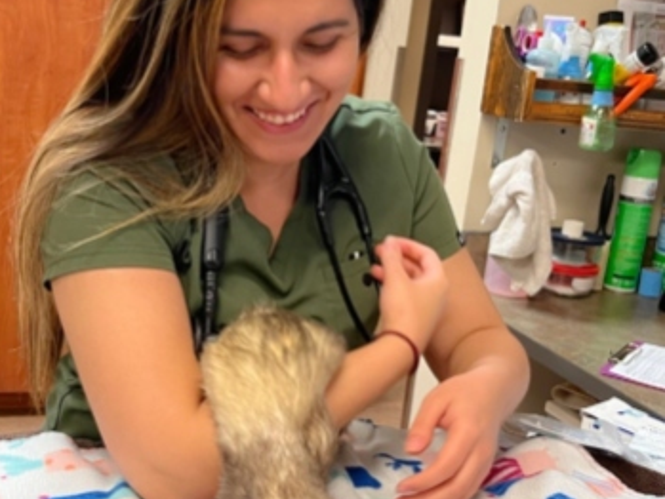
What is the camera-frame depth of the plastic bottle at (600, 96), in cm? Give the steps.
Opposite edges: (604, 53), (595, 151)
Actual size across the view: about 23.7 cm
Size in the image = sqrt((604 - 595)^2 + (151 - 53)^2) = 98 px
Focal length: about 880 px
Depth = focal length * actual size / size in the image = 880 * 23.7 / 98 = 212.8 cm
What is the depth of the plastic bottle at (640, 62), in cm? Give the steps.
Opposite edges: (615, 69), (658, 53)
Actual size across the view: about 11.5 cm
Size in the image = sqrt((658 - 615)^2 + (69 - 53)^2) = 46 px
Depth = focal length * actual size / size in the image = 880 * 11.5 / 46 = 220.0 cm
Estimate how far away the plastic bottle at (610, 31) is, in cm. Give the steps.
Opposite edges: (621, 10), (614, 59)
Actual size across the view: about 12.1 cm
Size in the image = sqrt((621 - 614)^2 + (59 - 10)^2) = 49 px
Depth = focal length * actual size / size in the image = 880 * 12.1 / 49 = 217.3 cm
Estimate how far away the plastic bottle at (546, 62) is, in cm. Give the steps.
Opposite edges: (549, 33), (536, 99)
Actual size across the view: about 16.5 cm
Size in the image = sqrt((549 - 536)^2 + (99 - 33)^2) = 67 px
Depth = focal length * actual size / size in the image = 880 * 16.5 / 67 = 216.7 cm
